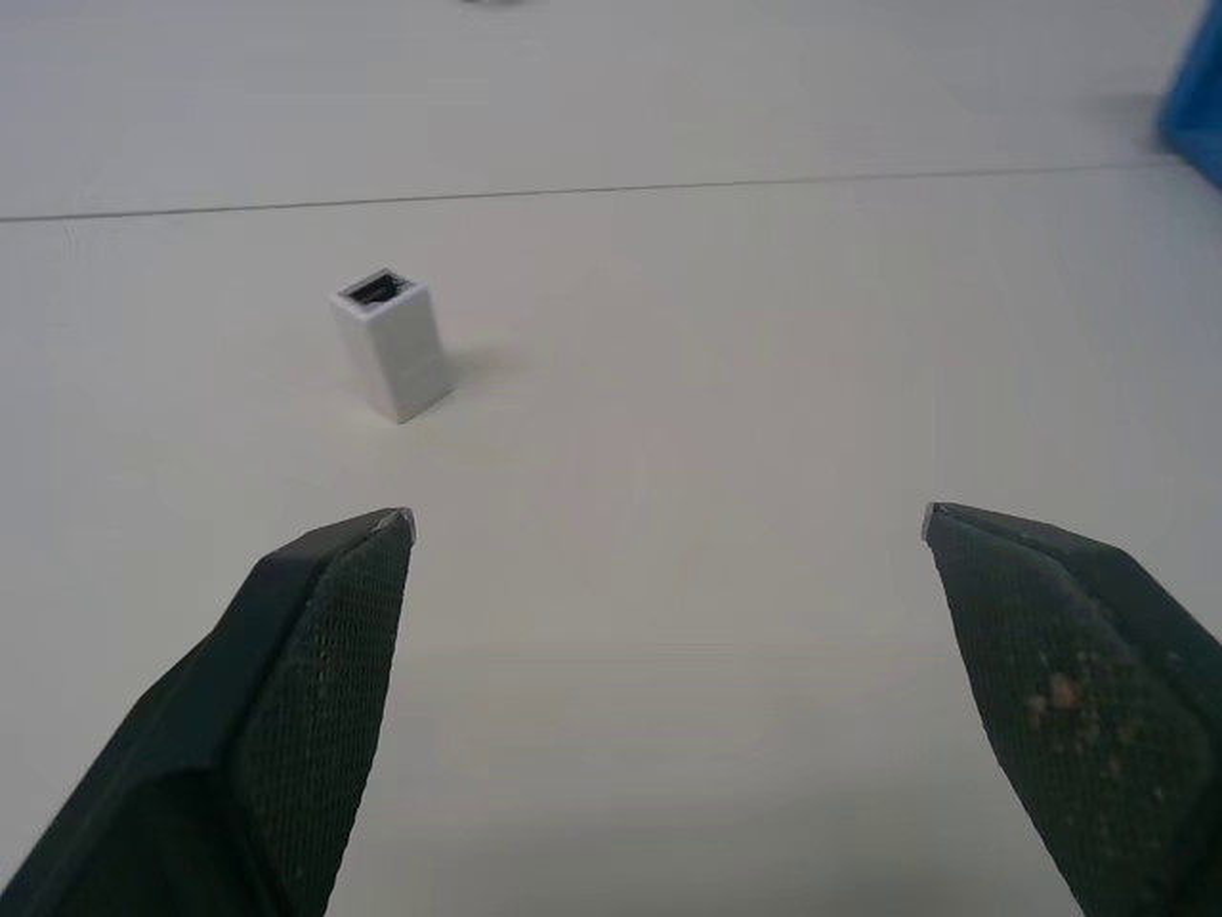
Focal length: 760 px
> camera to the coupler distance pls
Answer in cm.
18.8
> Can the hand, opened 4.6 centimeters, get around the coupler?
Yes.
